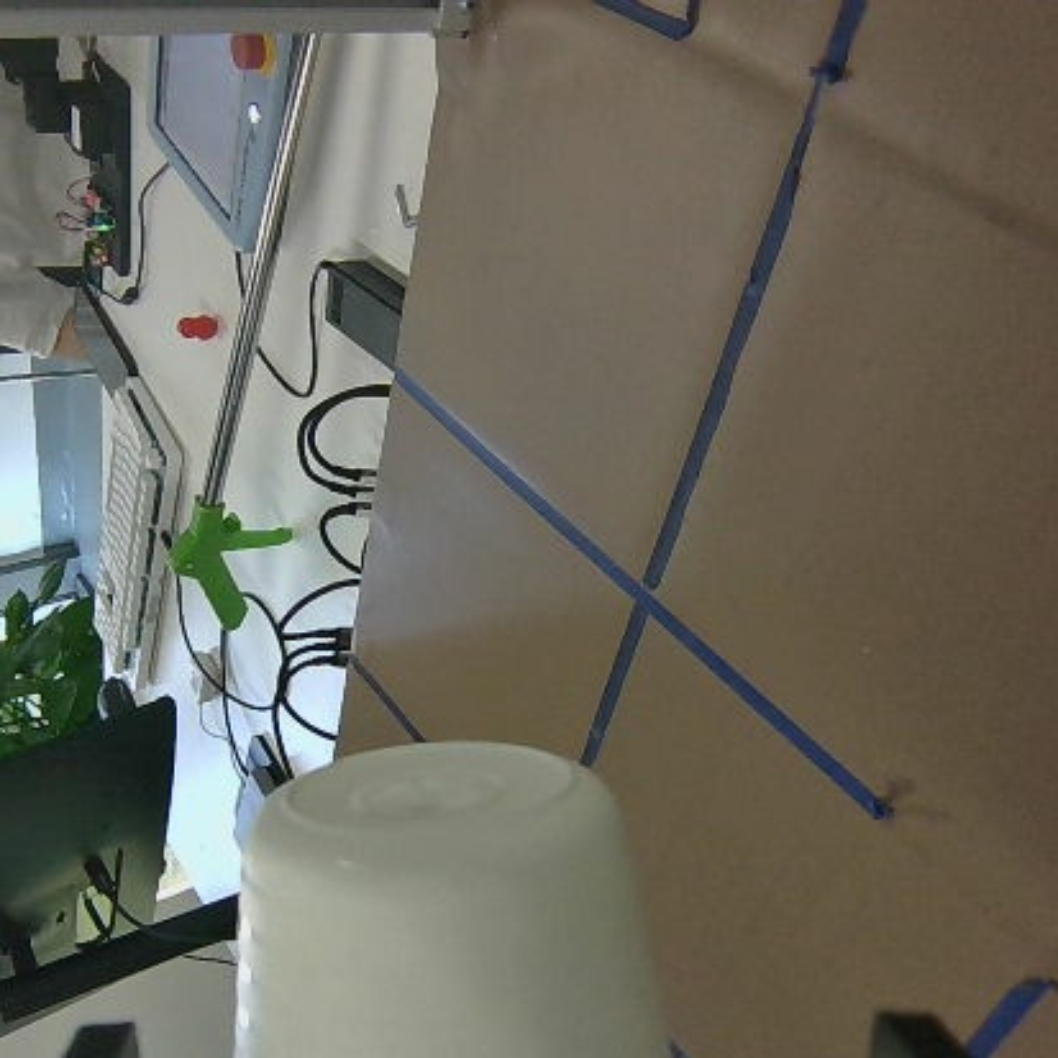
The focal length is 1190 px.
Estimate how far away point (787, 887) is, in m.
0.571
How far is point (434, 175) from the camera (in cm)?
65.5
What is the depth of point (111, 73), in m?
1.163
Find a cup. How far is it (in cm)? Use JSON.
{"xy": [444, 1002], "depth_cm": 15.2}
